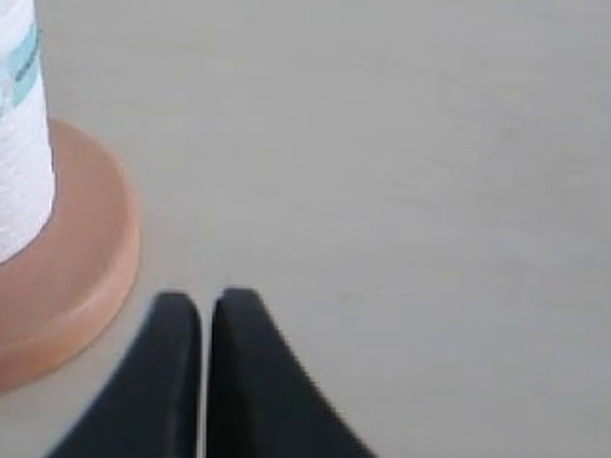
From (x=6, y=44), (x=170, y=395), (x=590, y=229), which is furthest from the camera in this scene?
(x=590, y=229)

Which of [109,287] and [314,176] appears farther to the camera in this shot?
[314,176]

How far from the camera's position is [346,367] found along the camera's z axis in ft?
1.074

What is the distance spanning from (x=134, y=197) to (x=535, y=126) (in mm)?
191

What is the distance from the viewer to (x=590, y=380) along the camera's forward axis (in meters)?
0.337

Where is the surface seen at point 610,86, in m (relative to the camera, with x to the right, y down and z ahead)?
(0.145, -0.069, 0.464)

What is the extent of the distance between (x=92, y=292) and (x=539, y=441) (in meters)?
0.151

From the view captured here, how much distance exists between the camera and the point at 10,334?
11.66 inches

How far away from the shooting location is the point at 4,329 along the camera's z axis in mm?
298

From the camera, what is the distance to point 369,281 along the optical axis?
0.356 m

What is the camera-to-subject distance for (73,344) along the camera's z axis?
310 mm

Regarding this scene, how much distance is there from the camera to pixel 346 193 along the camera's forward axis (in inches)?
15.30

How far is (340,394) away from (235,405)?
23.2 cm

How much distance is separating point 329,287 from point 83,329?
91 mm

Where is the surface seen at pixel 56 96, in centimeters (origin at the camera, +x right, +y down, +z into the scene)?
(-11.2, -5.9, 41.4)

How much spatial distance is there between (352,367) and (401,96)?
159mm

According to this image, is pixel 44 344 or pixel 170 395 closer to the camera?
pixel 170 395

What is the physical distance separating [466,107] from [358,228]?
3.97 inches

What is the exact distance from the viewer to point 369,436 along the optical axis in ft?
1.018

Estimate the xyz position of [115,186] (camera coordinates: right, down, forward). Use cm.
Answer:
(-7.1, -1.6, 34.7)

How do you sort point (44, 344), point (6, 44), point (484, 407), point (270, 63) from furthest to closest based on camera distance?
point (270, 63), point (484, 407), point (44, 344), point (6, 44)

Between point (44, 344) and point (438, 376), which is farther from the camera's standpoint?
point (438, 376)

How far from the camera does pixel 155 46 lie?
1.475 ft
